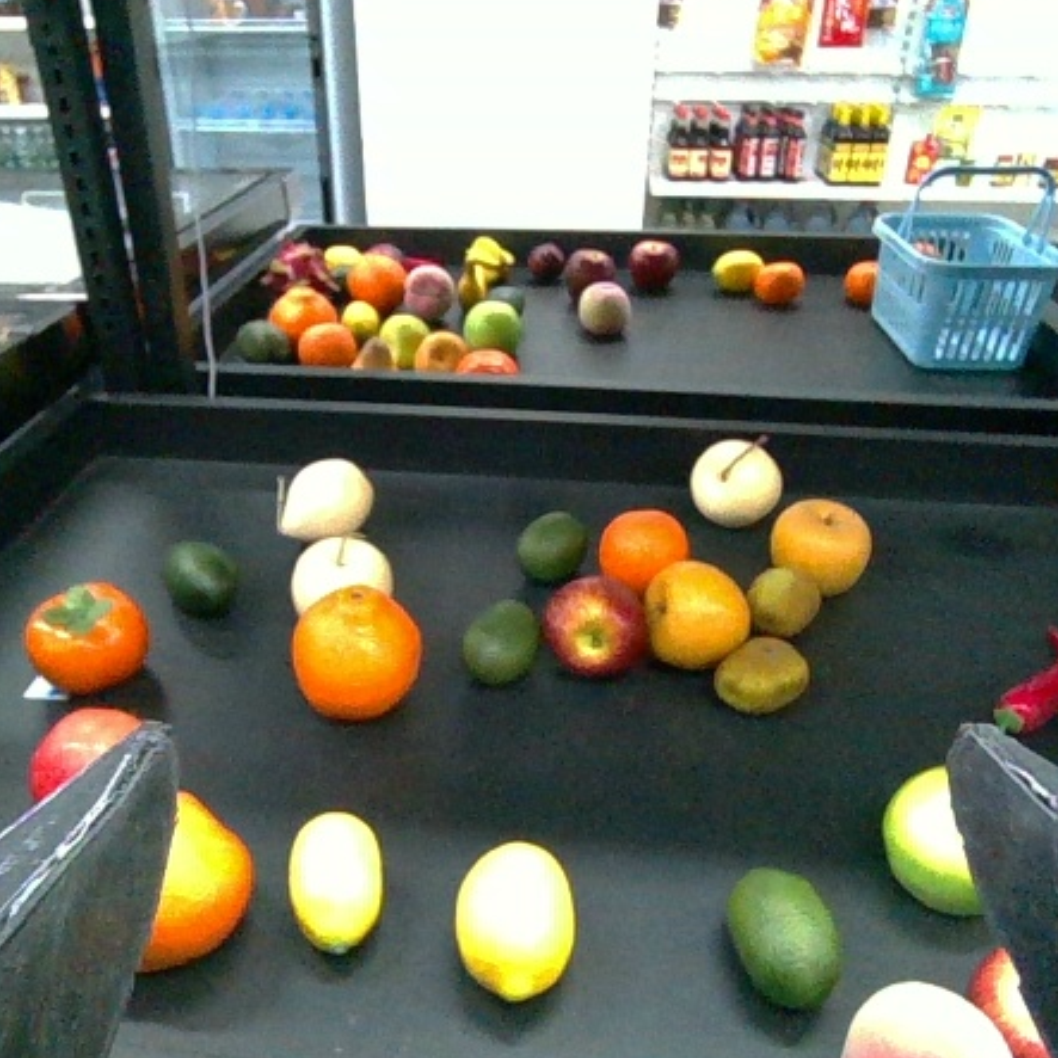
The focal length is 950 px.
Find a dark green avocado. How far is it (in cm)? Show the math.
Pixel: (786, 932)
Endpoints: (735, 956), (835, 923)
Apparent size = sqrt((835 - 735)**2 + (956 - 923)**2) = 105 px
Actual size ~ 5.8 cm
Distance = focal length * actual size / apparent size = 950 * 5.8 / 105 = 52.5 cm
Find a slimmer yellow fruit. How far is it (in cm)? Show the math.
Pixel: (337, 880)
Endpoints: (336, 813), (336, 954)
Apparent size = 954 - 813 = 141 px
Actual size ~ 8.0 cm
Distance = focal length * actual size / apparent size = 950 * 8.0 / 141 = 53.9 cm
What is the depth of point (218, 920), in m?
0.527
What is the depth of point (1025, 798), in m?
0.088
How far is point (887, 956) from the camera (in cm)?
54.8
